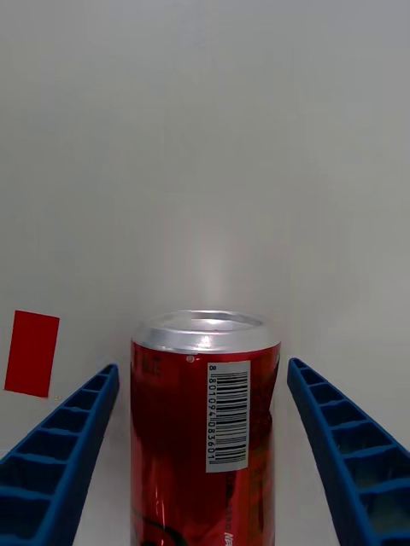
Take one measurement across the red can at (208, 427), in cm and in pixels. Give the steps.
Actual span: about 4.6 cm
Edge pixels: (131, 427), (272, 427)
Apparent span = 272 - 131 = 141 px
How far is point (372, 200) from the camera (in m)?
0.15
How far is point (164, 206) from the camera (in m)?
0.14
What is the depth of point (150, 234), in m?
0.14
